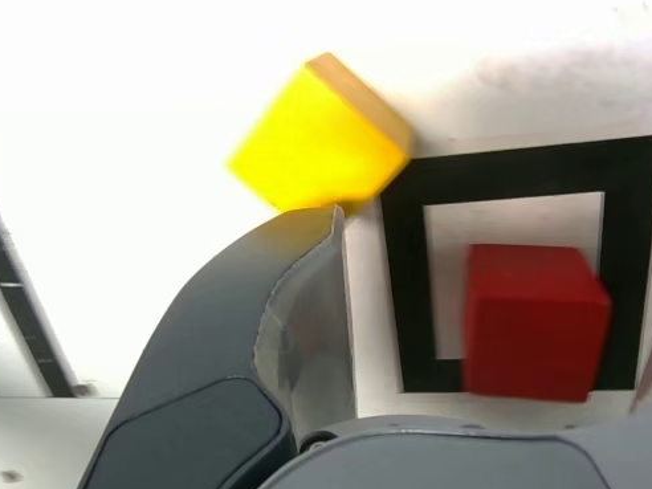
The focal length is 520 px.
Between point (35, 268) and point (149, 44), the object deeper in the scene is point (35, 268).
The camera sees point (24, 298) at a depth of 9.8 inches.
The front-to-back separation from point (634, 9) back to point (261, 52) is 1.0 inches.
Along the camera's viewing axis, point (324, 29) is 6.8 inches out.
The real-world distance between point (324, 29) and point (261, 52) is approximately 0.9 inches.
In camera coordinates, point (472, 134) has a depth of 7.0 inches.
